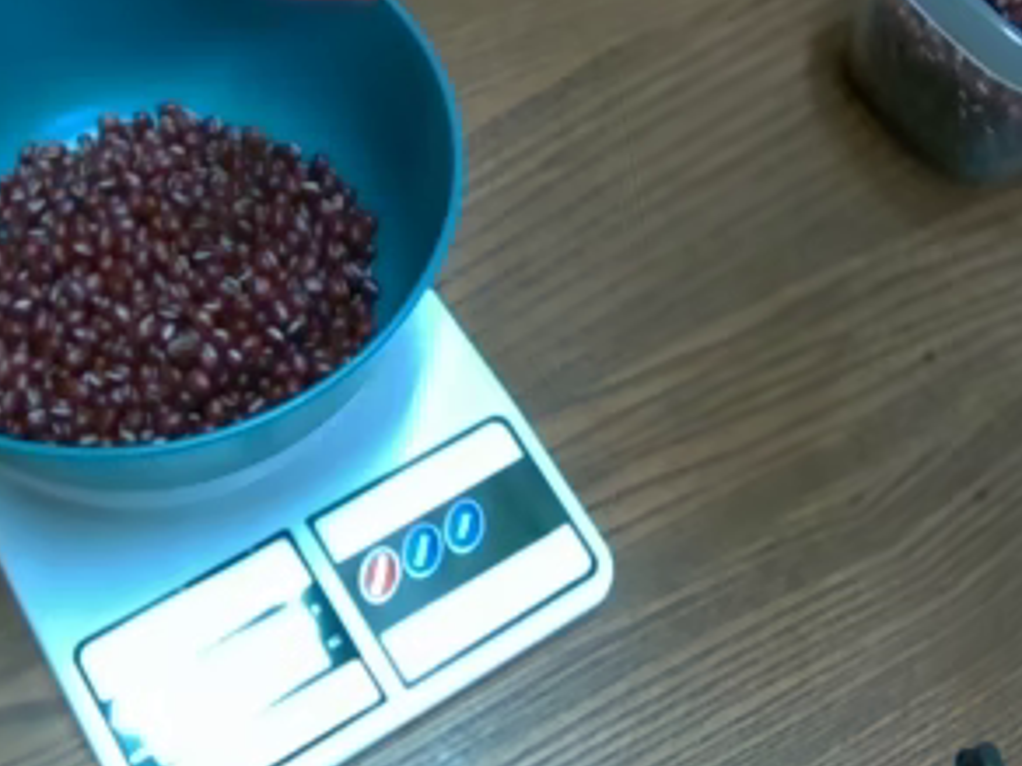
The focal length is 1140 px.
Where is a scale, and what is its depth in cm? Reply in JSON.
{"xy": [278, 603], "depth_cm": 31.6}
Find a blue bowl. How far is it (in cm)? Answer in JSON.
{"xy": [61, 22], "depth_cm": 33.2}
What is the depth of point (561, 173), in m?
0.409
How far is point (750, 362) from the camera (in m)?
0.380
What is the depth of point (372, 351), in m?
0.257
